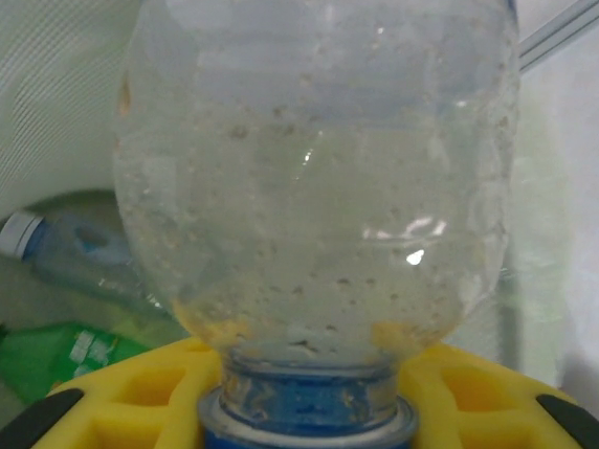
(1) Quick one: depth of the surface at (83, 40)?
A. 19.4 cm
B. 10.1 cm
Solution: A. 19.4 cm
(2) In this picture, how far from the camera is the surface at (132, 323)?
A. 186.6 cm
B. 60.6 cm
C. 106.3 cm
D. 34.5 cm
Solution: D. 34.5 cm
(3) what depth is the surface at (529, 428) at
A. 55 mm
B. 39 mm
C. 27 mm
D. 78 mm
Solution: A. 55 mm
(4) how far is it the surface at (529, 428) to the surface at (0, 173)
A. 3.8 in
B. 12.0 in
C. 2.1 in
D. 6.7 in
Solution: B. 12.0 in
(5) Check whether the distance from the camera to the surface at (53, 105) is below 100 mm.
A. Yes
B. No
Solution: B. No
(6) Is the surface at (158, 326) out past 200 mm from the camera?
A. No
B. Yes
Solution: B. Yes
